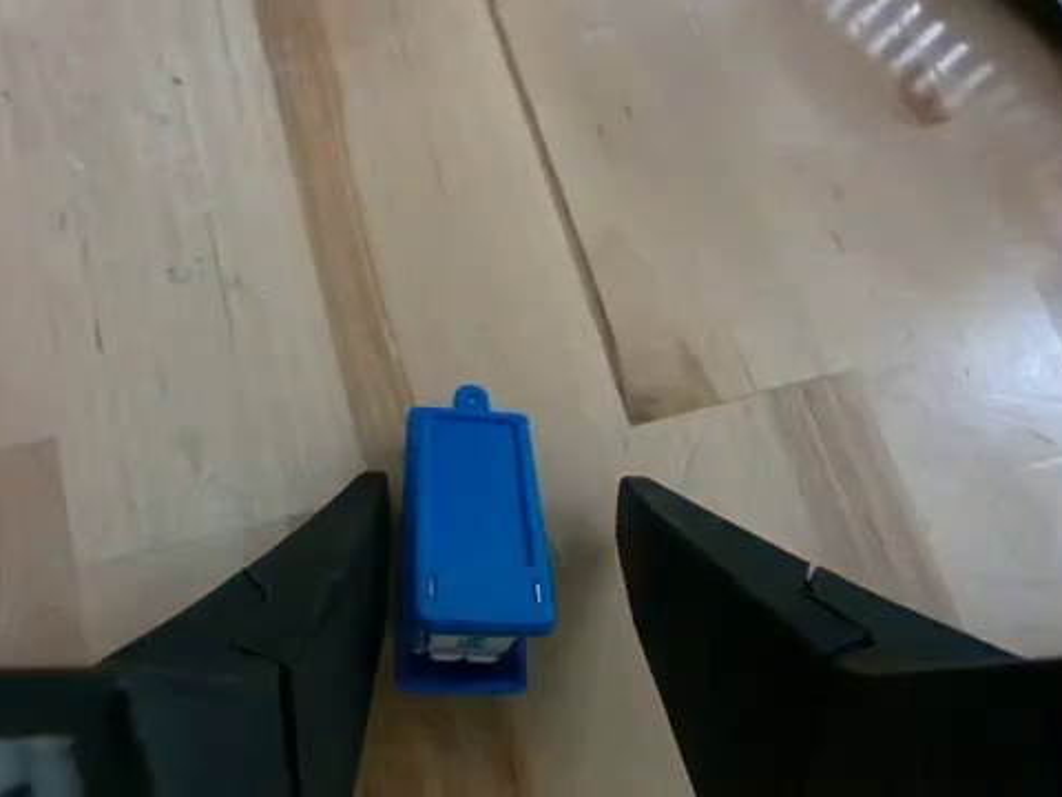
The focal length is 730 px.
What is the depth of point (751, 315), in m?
0.123
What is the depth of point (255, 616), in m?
0.065
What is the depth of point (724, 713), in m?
0.075
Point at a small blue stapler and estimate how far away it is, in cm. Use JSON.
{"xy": [467, 543], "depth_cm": 9.1}
